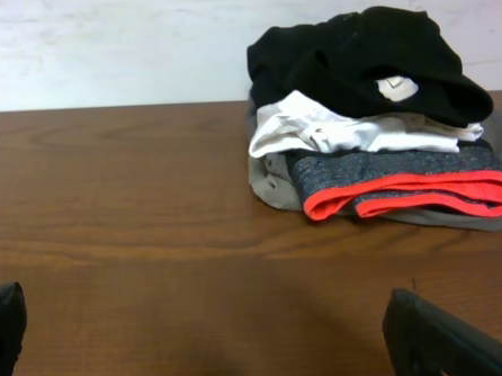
<question>Measure how far the dark cloth at (x=326, y=59) is from the gripper's fingertips.
(A) 28.4cm (B) 19.0cm (C) 12.7cm</question>
<answer>A</answer>
